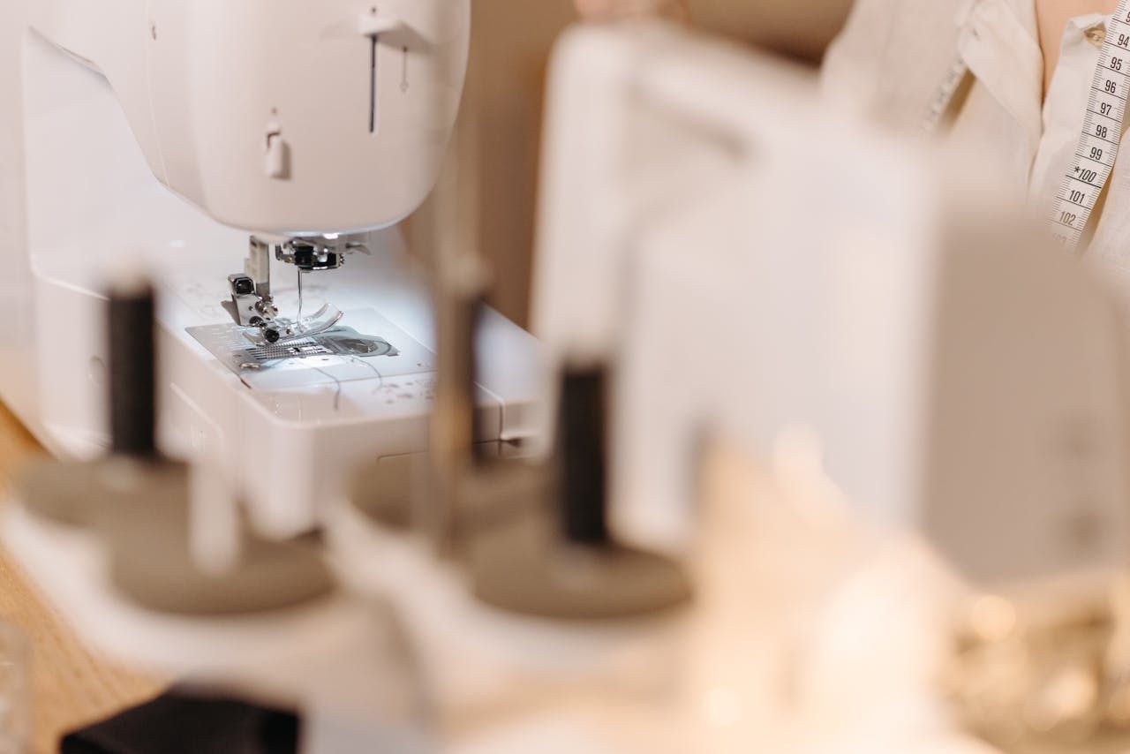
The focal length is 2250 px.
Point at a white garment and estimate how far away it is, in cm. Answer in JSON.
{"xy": [1066, 106], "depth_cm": 97.7}
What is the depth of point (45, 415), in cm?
106.5
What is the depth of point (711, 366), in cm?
51.6
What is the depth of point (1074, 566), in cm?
49.8
